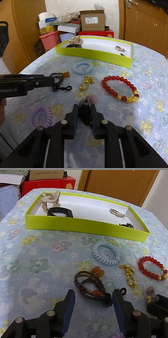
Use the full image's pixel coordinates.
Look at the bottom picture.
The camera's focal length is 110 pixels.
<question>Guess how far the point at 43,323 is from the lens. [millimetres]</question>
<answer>62 millimetres</answer>
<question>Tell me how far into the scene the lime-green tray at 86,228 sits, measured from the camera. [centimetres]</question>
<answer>21.1 centimetres</answer>
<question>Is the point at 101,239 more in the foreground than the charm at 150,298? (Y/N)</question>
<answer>N</answer>
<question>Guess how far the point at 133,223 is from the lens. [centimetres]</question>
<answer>29.6 centimetres</answer>
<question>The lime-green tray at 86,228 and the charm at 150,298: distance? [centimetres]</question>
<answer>16.8 centimetres</answer>
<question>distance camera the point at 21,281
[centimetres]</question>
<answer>12.9 centimetres</answer>
